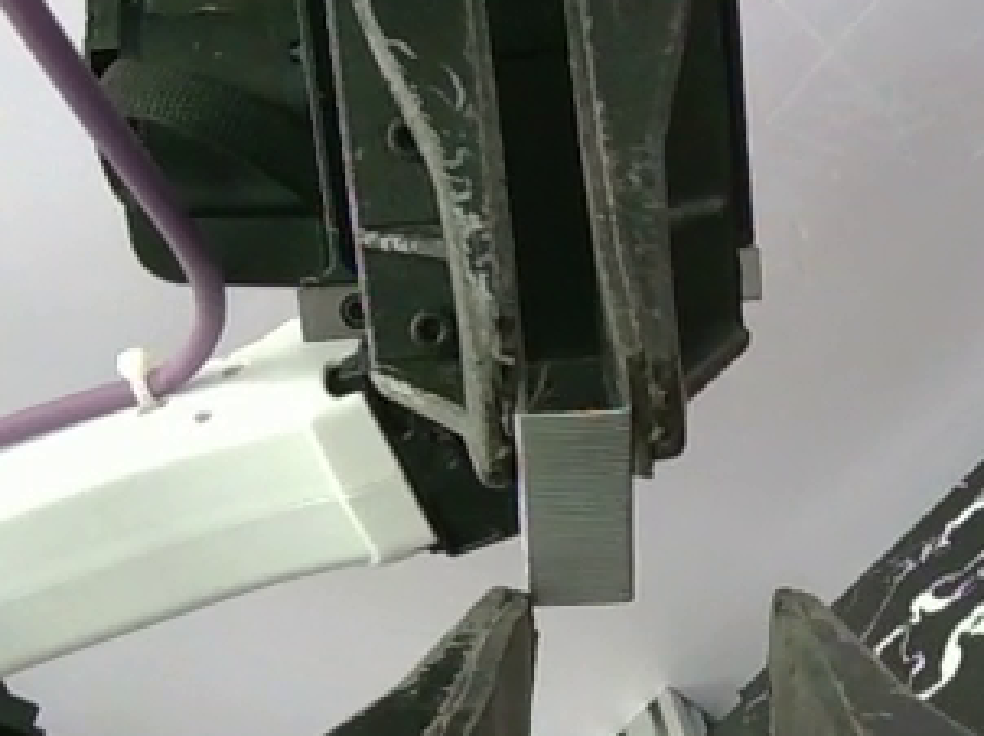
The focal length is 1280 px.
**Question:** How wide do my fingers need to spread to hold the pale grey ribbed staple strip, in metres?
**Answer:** 0.012

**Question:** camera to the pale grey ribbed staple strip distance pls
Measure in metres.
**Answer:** 0.141

